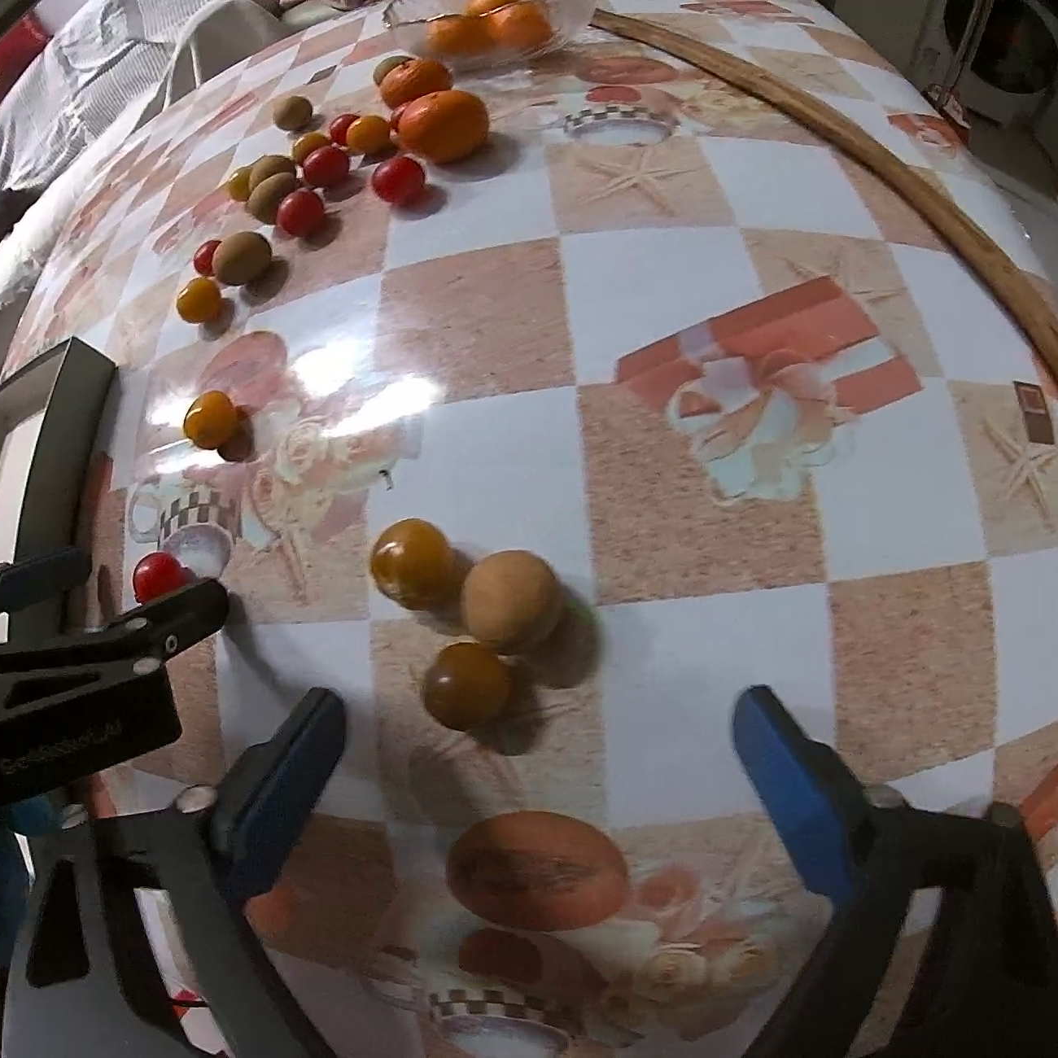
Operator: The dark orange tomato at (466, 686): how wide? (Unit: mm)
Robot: Approx. 22 mm
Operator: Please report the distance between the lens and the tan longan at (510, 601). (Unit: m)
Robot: Approx. 0.114 m
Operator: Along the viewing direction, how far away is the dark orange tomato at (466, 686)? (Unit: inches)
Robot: Approx. 4.5 in
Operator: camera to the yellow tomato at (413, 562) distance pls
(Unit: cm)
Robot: Approx. 12.1 cm
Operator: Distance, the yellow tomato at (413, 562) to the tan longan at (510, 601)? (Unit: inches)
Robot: Approx. 1.1 in
